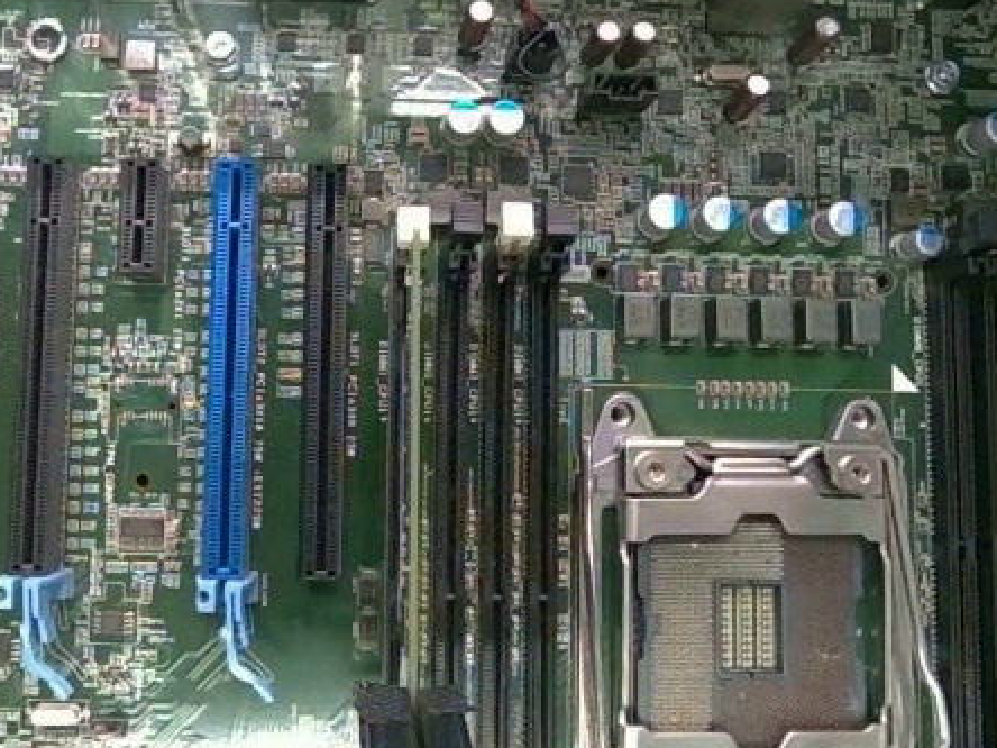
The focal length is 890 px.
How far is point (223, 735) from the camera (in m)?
0.194
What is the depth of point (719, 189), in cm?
20.7
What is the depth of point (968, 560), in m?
0.200
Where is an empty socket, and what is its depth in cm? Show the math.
Location: (751, 609)
Edge pixels: (585, 617), (924, 629)
Size in pixels = √((924 - 585)² + (629 - 617)²) = 339 px
True size ≈ 7.7 cm
Distance from the camera = focal length · true size / size in pixels = 890 · 7.7 / 339 = 20.2 cm
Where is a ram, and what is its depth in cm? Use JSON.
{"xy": [416, 445], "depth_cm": 19.8}
